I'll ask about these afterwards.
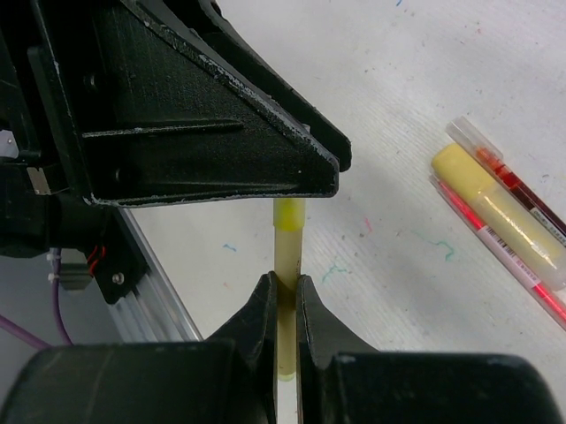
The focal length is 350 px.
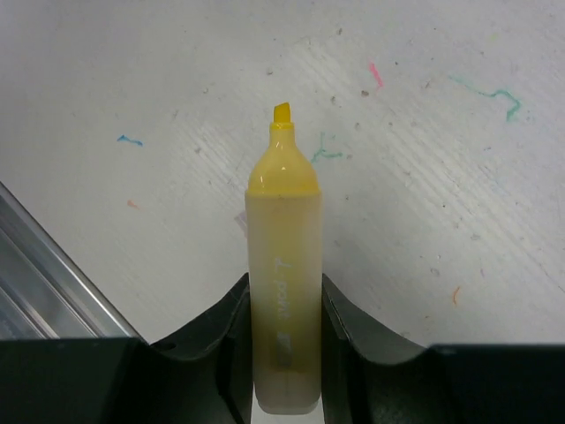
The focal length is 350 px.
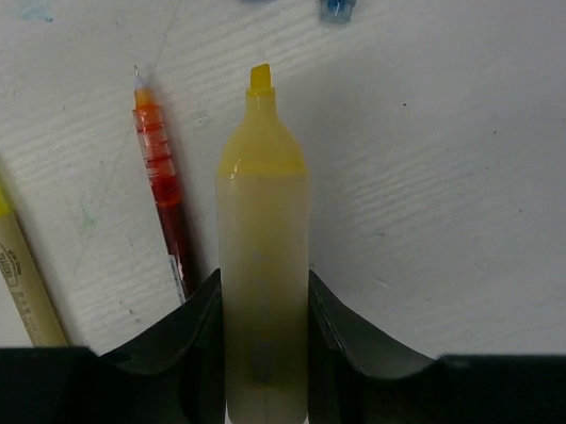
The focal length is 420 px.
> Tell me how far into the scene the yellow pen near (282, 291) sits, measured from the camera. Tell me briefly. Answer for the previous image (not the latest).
The camera is 11.1 cm from the yellow pen near (282, 291).
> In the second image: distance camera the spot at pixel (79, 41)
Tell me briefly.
The depth is 20.1 cm.
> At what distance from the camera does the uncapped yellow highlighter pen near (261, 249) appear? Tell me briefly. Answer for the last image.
It's about 10.6 cm away.
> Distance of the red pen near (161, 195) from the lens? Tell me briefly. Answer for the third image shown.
Depth: 14.5 cm.
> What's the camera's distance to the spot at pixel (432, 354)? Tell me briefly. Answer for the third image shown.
Looks like 16.9 cm.
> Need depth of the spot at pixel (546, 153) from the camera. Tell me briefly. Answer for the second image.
It's roughly 15.7 cm from the lens.
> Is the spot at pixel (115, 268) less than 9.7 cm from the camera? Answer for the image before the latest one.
no
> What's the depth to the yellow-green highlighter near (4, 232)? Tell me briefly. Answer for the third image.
15.0 cm from the camera.
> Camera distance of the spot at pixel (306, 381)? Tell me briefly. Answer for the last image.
11.5 cm or so.
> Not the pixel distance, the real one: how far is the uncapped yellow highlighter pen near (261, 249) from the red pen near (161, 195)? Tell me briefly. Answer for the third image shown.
It comes to 5.6 cm.
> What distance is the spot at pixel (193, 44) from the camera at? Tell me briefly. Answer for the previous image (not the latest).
18.7 cm or so.
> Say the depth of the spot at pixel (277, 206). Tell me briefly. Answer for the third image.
It's about 10.4 cm away.
